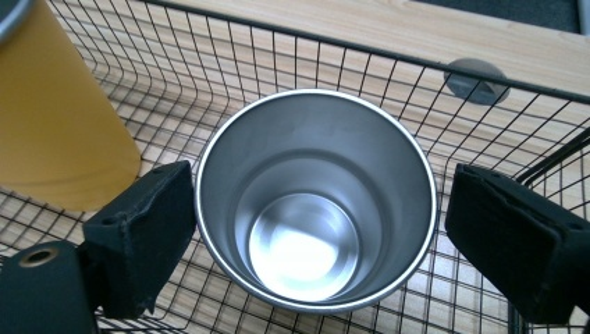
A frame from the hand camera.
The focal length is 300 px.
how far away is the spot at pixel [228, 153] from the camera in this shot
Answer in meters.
0.12 meters

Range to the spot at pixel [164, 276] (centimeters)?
7 centimeters

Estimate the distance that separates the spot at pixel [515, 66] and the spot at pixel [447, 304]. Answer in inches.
8 inches

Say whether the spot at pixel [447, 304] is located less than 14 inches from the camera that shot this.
Yes

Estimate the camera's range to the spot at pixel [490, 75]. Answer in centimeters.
14 centimeters

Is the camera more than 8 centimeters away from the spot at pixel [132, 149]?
Yes

